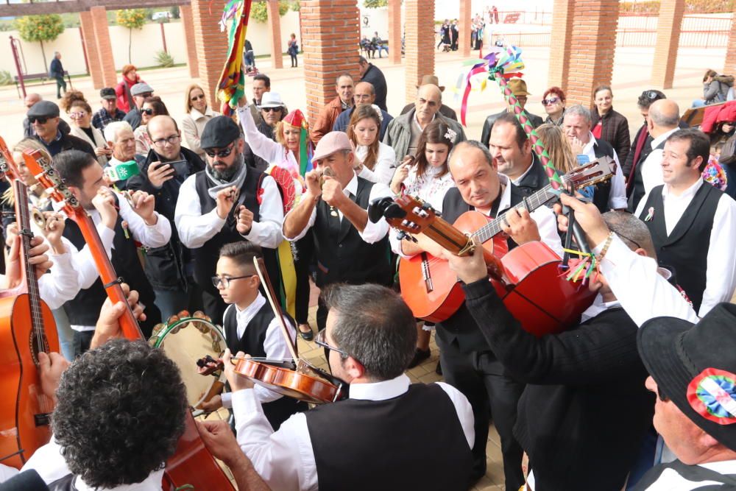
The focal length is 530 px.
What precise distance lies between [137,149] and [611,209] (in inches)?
192

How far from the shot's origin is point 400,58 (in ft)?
96.0

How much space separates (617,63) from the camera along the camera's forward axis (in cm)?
2625

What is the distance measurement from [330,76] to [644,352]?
7.80 m

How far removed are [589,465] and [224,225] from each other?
299 centimetres

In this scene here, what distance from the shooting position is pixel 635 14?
4147 centimetres

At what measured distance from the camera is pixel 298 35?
41.9 metres

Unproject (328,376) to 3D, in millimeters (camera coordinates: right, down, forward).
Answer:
(-170, 567, 2307)

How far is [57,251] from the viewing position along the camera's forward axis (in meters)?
3.04

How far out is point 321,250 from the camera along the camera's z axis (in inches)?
174

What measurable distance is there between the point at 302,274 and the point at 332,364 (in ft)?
10.1

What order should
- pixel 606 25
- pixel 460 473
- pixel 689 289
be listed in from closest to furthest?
pixel 460 473 < pixel 689 289 < pixel 606 25

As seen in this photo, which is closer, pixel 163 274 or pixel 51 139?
pixel 163 274

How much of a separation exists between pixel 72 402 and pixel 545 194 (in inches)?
89.8

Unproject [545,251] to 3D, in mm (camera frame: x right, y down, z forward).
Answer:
(843, 28, 2541)

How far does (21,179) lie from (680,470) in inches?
124

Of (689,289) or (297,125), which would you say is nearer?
(689,289)

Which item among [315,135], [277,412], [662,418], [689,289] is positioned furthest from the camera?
[315,135]

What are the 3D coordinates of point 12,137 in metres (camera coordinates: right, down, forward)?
(-9.89, -3.01, 14.86)

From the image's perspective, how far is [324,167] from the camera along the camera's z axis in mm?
4078

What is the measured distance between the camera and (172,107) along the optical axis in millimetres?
18688

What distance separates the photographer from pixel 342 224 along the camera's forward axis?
4176 millimetres

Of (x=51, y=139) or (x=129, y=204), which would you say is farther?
(x=51, y=139)
